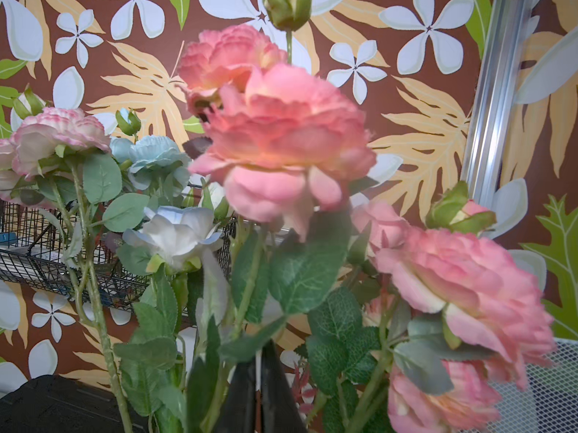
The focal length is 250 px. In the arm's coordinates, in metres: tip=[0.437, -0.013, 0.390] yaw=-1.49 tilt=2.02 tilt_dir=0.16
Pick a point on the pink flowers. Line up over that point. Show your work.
Pink flowers: at (283, 146)
Where the gripper would land: (258, 353)
Gap right in the image ≈ -0.004 m
Gap up in the image ≈ -0.019 m, after correcting for the viewing angle (in raw pixels, the point is above the landing spot)
Image right, in the arm's axes = (cos(yaw), sin(yaw)) = (cos(-1.49), sin(-1.49)) = (0.081, -0.997)
Image up, in the arm's axes = (-sin(yaw), cos(yaw)) = (0.997, 0.081)
Move = gap right × image right + gap up × image up = -0.004 × (0.081, -0.997) + (-0.019) × (0.997, 0.081) = (-0.019, 0.002) m
New position = tip + move = (0.437, -0.013) + (-0.019, 0.002) = (0.418, -0.011) m
Distance to move = √((-0.019)² + 0.002²) = 0.019 m
Already lined up (within 0.02 m)? 0.019 < 0.02, so yes
